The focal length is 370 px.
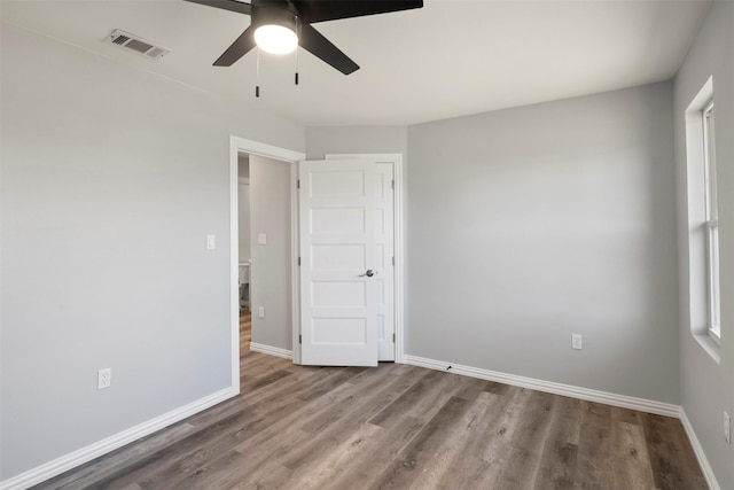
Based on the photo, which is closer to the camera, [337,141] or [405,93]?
[405,93]

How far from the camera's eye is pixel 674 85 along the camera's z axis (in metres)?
2.55

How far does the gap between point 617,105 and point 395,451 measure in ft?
9.61

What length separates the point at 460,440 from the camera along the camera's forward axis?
233 cm

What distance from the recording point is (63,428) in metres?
2.07

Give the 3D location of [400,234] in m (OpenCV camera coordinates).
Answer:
(0.34, -0.10, 3.72)

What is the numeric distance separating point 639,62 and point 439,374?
284cm

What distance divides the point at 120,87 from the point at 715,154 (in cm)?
345

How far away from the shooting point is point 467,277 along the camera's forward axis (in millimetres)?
3428

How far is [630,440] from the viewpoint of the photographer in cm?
231

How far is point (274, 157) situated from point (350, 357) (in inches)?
80.9

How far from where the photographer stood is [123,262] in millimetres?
2328

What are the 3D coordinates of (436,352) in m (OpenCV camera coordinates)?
(0.68, 1.06, 3.62)

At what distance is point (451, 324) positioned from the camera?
139 inches

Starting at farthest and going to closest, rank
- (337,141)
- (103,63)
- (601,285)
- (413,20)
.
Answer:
(337,141), (601,285), (103,63), (413,20)

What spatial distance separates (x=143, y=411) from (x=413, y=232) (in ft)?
8.62

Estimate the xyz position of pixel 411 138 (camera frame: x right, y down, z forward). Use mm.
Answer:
(442, -1068, 3672)

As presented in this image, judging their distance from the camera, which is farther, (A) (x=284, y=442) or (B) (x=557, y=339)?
(B) (x=557, y=339)

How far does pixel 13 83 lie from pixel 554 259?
3.69 m

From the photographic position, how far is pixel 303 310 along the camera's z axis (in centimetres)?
365

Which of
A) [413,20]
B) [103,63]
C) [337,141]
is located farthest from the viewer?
[337,141]

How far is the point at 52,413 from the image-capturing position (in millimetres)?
2035
